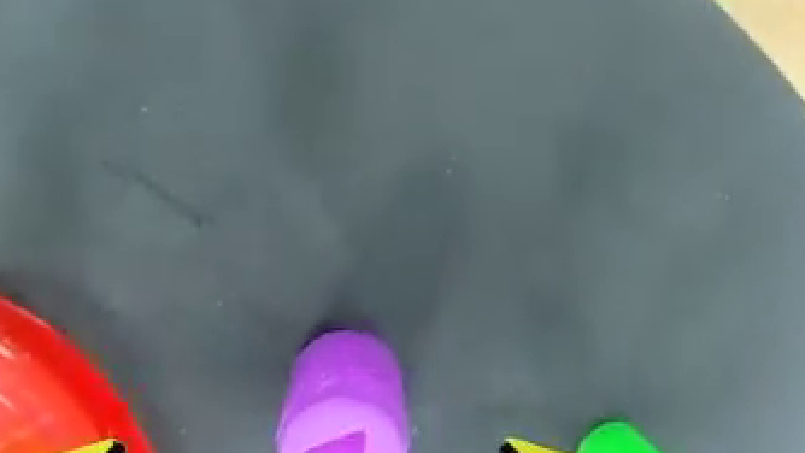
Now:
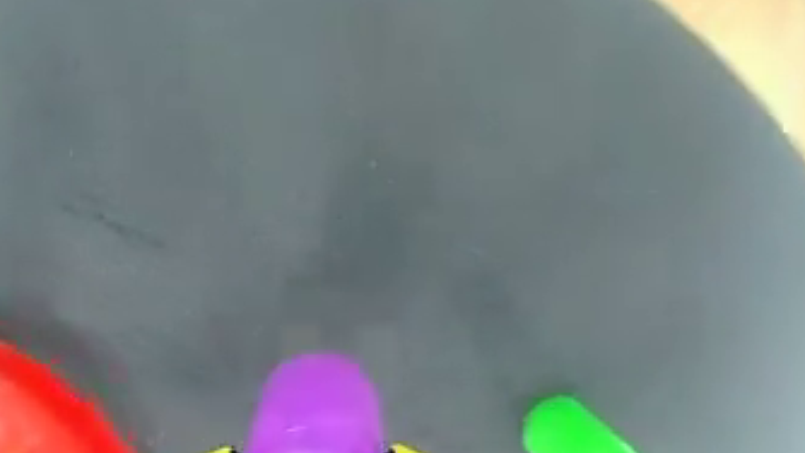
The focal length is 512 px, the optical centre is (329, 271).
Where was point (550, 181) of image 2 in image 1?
[619, 188]
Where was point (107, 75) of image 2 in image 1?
[161, 39]
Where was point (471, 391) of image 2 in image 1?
[519, 407]
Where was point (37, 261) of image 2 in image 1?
[68, 227]
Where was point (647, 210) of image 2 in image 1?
[712, 229]
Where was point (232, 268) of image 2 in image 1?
[277, 251]
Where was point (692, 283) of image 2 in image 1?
[752, 310]
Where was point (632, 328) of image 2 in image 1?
[689, 353]
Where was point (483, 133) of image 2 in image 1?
[553, 131]
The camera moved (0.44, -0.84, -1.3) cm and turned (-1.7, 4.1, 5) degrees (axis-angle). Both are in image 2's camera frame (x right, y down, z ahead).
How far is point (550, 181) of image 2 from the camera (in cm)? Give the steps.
Same point in image 1: (619, 188)
Lens distortion: too large to triangulate
Depth by eye ≈ 17.1 cm
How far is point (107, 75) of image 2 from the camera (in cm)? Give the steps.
Same point in image 1: (161, 39)
Lens distortion: too large to triangulate
Depth by eye ≈ 16.3 cm
